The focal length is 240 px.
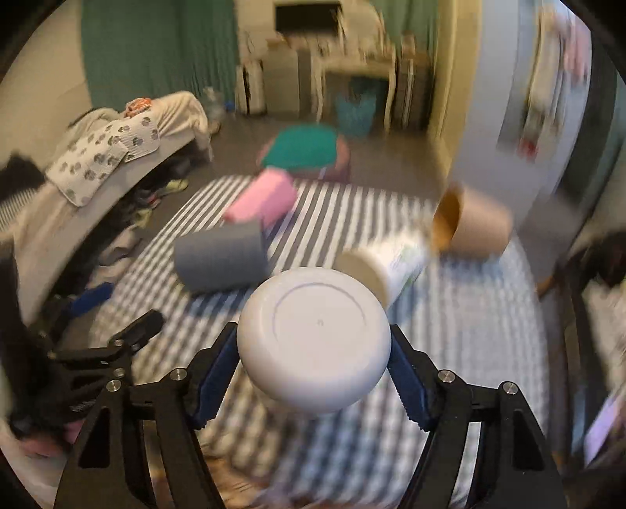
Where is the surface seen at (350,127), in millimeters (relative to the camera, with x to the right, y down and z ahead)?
(304, -1096, 1718)

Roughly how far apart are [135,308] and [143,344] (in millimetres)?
164

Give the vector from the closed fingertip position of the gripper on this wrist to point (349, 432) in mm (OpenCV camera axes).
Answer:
(29, 105, 36)

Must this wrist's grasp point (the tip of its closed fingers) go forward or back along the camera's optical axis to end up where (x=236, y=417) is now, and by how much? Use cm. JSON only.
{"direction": "forward", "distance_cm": 4.4}

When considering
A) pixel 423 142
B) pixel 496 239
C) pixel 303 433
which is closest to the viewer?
pixel 303 433

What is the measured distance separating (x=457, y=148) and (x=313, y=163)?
94.9 centimetres

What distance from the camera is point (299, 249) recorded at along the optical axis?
0.992 feet

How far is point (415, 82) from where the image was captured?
155.6cm

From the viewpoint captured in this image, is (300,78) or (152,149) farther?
(300,78)

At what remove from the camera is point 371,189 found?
4.258ft

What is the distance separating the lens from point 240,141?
1.827 meters

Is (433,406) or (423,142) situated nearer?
(433,406)

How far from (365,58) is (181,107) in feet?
5.254

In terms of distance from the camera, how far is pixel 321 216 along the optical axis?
342 mm

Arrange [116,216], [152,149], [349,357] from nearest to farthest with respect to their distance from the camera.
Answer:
[349,357], [152,149], [116,216]

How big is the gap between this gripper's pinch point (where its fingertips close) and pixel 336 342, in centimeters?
4.4

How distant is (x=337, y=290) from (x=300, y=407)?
0.051 m

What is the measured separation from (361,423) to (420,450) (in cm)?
6.2

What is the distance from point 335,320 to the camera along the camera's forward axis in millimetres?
93

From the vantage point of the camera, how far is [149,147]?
0.996 meters

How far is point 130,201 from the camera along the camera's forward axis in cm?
117.2

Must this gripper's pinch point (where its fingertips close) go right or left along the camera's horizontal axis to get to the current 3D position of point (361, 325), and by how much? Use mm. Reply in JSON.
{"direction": "right", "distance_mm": 18}

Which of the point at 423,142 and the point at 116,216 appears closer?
the point at 116,216

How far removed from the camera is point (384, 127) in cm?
201.3

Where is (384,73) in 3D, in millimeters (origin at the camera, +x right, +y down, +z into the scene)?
(633, -1697, 1593)

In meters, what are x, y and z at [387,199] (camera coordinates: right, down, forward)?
(0.119, -0.103, 0.365)

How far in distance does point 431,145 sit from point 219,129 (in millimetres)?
2102
